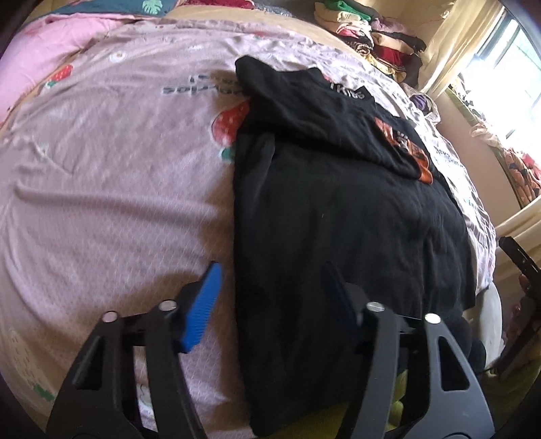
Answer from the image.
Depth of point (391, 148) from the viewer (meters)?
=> Maybe 0.261 meters.
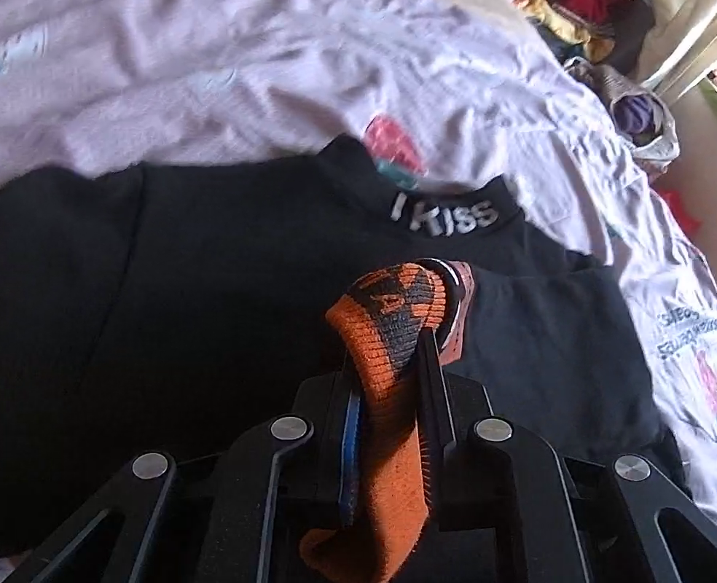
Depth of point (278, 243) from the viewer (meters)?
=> Maybe 0.219 meters.
